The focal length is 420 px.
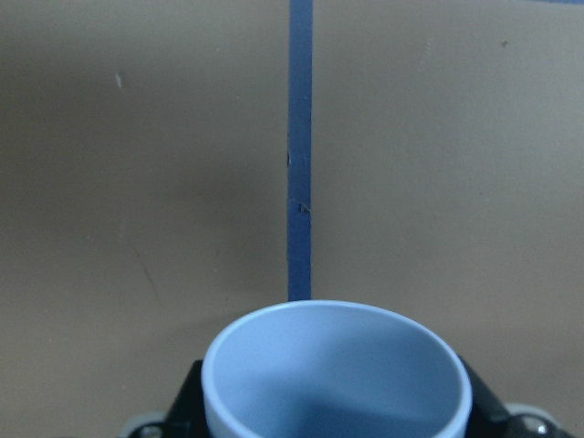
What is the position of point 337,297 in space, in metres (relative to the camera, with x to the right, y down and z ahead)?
(0.019, 0.033, 0.185)

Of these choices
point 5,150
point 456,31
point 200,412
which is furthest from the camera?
point 456,31

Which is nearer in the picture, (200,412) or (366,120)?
(200,412)

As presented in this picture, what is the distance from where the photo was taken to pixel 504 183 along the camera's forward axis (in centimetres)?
19.4

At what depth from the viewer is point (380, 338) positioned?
0.518ft

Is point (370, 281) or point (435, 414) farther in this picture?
point (370, 281)

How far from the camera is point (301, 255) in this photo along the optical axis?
0.183 metres

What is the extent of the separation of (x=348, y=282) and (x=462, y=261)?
54mm

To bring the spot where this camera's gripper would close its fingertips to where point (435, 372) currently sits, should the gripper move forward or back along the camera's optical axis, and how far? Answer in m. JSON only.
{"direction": "back", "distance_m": 0.019}

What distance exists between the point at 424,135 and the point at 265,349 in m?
0.115

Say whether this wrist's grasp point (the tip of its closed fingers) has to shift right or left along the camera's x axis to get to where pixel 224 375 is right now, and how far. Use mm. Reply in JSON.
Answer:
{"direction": "left", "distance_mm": 35}

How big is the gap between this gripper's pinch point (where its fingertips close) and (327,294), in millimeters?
35

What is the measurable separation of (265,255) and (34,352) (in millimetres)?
101

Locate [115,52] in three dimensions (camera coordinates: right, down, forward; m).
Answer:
(-0.073, -0.069, 0.173)

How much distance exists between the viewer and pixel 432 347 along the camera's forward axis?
151 millimetres

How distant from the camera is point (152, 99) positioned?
175mm

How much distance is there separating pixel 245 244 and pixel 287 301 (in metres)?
0.031

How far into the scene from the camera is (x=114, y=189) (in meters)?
0.173

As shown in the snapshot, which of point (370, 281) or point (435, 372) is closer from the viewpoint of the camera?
point (435, 372)

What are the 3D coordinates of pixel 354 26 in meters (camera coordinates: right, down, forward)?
(0.027, -0.084, 0.184)

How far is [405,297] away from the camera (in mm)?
189

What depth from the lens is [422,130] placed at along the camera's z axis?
18.9 centimetres

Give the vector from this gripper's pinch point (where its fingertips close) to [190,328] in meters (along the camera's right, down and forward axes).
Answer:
(-0.055, -0.012, 0.017)

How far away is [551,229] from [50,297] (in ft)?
0.729

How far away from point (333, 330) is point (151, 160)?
0.329ft

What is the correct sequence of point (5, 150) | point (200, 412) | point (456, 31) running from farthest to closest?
point (456, 31), point (5, 150), point (200, 412)

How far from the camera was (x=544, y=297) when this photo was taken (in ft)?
0.647
